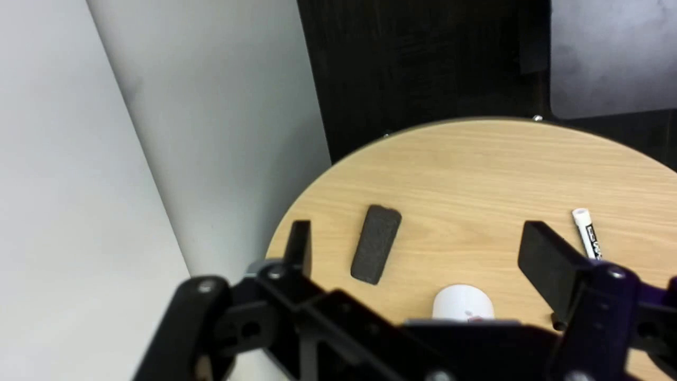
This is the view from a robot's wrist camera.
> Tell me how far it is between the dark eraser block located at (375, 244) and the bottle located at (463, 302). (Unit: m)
0.15 m or so.
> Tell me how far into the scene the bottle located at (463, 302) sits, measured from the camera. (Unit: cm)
About 56 cm from the camera.
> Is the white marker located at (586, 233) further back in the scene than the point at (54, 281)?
yes
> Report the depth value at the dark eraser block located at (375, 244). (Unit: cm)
I'd estimate 58 cm.
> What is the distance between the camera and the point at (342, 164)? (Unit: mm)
Approximately 579 mm.
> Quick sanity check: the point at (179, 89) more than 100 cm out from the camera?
no
